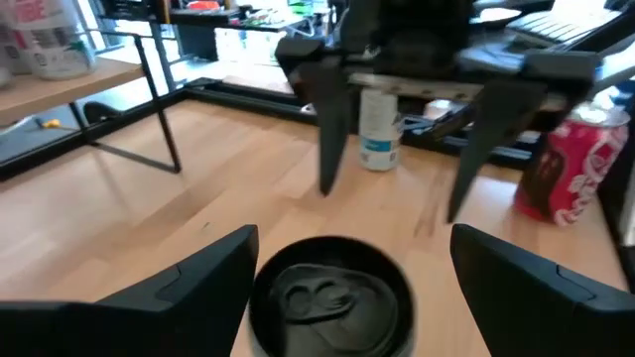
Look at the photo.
Question: Distance from camera: which is greater, the point at x=569, y=217 or the point at x=108, y=165?
Answer: point at x=108, y=165

Question: i need the depth for the point at x=184, y=331
In mm, please.
Answer: 61

Question: What's the z-distance of the point at x=387, y=251 from the camera in mm?
Answer: 326

Question: Next: depth of the point at x=125, y=100 minus depth of the point at x=527, y=190. In mm, please.
Answer: 250

Question: Estimate the camera's range to the point at x=213, y=37. In mm, please.
Answer: 3758

